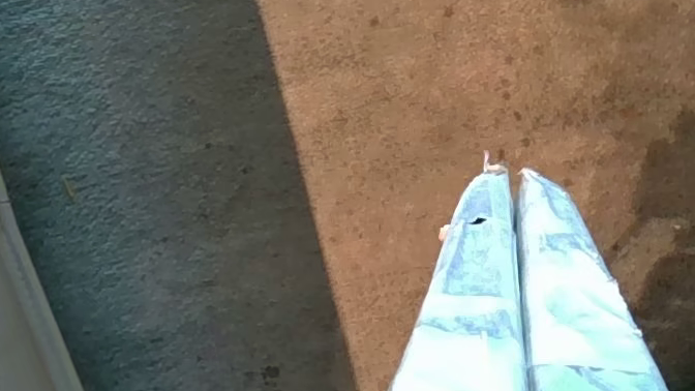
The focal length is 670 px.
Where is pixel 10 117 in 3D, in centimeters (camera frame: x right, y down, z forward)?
(-25.6, -5.9, 56.4)

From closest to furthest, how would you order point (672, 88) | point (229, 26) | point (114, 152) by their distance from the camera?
point (672, 88) → point (229, 26) → point (114, 152)

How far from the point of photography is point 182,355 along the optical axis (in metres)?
0.592

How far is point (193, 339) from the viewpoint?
0.586 meters

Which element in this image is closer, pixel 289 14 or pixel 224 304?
pixel 289 14

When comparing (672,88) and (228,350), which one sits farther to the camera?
(228,350)

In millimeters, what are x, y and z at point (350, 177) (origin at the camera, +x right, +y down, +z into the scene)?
(3, -13, 530)

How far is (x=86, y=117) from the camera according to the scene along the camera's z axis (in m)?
0.554

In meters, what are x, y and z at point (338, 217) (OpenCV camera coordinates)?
(-0.006, 0.019, 0.539)

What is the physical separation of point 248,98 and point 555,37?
0.233 metres

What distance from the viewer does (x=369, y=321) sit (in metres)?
0.557

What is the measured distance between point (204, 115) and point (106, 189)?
10.3cm

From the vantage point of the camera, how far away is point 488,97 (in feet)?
1.627

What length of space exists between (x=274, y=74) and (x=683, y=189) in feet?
1.056

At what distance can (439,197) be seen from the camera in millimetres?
521

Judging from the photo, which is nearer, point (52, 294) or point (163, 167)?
point (163, 167)

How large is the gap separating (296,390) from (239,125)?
0.229 metres

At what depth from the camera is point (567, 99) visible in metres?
0.486

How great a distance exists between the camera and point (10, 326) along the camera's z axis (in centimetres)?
40.0

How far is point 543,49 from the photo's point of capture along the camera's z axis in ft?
1.574

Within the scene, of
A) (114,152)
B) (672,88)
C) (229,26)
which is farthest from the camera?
(114,152)

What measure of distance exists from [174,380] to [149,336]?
0.044 meters

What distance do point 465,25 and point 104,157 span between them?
0.297m
